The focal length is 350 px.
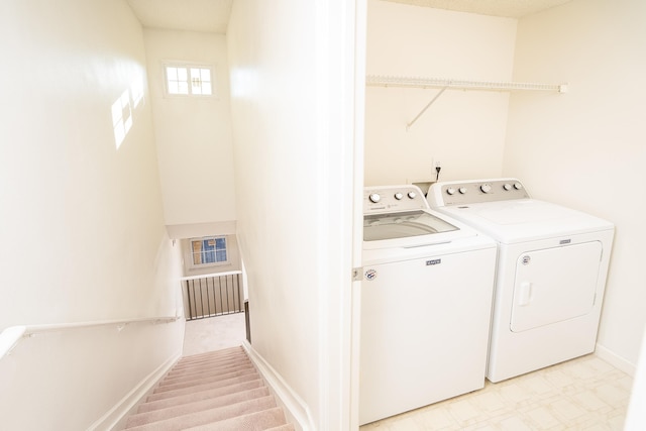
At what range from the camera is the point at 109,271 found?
2195 mm

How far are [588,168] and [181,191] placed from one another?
4.39m

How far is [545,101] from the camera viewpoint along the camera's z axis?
2.49m

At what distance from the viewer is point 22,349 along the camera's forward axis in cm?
124

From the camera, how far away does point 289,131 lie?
5.37 feet

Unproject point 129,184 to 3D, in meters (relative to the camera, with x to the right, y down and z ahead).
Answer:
(-1.63, -0.26, 2.93)

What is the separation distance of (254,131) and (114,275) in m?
1.40

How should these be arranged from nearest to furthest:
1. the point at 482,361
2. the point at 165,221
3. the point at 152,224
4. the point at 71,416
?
the point at 71,416 < the point at 482,361 < the point at 152,224 < the point at 165,221

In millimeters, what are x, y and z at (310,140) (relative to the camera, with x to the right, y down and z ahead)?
(-48, -282, 1317)

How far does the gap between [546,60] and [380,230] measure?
1.80m

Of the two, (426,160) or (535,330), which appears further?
(426,160)

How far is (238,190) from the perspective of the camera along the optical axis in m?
4.43

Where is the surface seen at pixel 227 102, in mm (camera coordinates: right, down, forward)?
(-1264, -1498, 4617)

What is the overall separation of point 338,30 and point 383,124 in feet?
4.88

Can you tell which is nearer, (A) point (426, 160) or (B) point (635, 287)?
(B) point (635, 287)

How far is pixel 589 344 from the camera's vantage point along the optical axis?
225 cm

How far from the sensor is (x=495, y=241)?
1841 mm

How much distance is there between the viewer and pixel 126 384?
2.37 meters

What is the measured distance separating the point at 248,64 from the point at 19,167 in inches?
74.0

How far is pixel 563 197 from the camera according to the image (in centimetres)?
243

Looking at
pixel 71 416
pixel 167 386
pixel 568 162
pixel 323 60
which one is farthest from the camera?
pixel 167 386

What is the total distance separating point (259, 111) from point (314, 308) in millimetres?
1527
